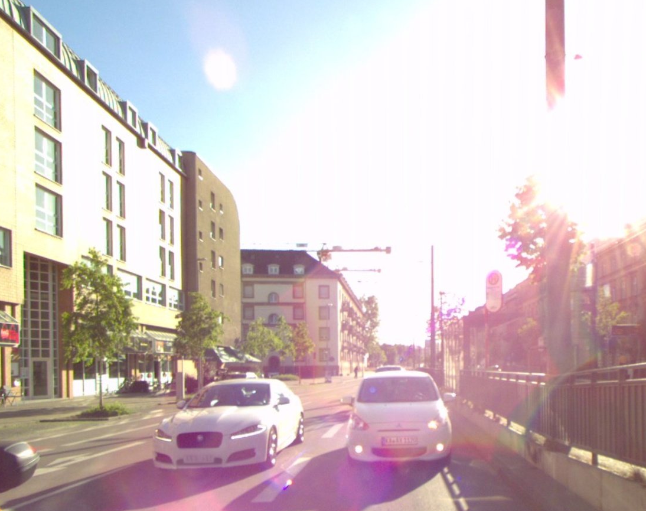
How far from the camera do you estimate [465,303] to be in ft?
98.2

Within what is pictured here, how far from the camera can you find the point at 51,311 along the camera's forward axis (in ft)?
100

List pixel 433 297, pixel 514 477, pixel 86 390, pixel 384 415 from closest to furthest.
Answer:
1. pixel 514 477
2. pixel 384 415
3. pixel 86 390
4. pixel 433 297

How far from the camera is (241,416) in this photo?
886 centimetres

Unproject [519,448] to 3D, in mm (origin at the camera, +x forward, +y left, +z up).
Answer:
(7474, -3001, -2873)

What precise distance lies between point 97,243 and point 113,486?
1095 inches

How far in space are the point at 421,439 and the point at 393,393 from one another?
3032 mm

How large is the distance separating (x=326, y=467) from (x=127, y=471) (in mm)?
3663

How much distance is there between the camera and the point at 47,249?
29489 millimetres

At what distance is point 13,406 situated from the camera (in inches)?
1033

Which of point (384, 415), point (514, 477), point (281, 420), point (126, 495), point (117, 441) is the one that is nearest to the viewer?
point (514, 477)

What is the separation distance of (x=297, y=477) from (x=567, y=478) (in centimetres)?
427

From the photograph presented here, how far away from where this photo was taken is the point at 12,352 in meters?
27.7

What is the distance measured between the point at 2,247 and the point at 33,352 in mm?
7057

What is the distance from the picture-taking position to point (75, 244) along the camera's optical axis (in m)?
31.9

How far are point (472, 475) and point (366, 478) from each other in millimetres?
1605

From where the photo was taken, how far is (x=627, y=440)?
4095 millimetres

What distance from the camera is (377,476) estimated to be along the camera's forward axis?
7.75 meters

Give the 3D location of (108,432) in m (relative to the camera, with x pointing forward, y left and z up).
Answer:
(16.87, 6.52, -5.49)

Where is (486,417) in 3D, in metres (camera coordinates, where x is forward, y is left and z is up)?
(11.46, -3.76, -3.63)

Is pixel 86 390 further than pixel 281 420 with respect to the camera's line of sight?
Yes

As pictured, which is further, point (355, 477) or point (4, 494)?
point (355, 477)

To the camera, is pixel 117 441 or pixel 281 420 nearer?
pixel 281 420
